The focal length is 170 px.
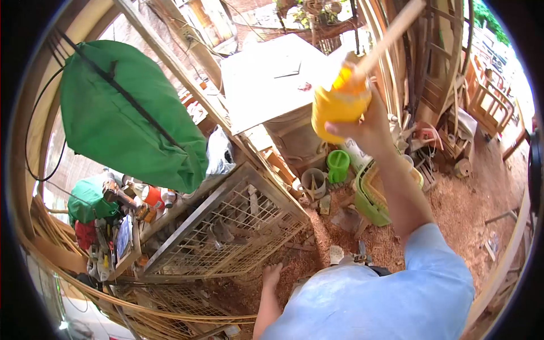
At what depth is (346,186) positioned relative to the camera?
1.452 m

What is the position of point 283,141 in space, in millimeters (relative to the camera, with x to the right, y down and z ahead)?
(31, -131, 745)

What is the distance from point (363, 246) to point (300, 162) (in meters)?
0.942

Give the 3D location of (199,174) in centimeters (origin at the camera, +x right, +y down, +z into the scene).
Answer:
(-14.7, 0.6, 31.2)

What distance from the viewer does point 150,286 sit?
929 millimetres

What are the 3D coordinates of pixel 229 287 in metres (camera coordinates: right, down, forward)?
(-0.435, 1.088, 1.322)

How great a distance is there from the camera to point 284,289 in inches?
47.41

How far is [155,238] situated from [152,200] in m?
0.696

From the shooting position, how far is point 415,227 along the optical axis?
0.962 ft

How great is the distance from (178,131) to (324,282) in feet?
1.522

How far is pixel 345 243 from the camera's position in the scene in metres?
1.271

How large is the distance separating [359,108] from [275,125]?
48.1 cm

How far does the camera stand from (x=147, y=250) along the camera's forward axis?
96.3 cm

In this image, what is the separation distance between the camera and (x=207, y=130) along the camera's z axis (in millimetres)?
638

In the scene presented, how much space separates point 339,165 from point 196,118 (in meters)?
0.792

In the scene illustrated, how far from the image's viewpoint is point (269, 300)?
489mm

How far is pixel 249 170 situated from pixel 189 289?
62.07 inches

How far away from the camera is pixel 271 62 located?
51.2cm
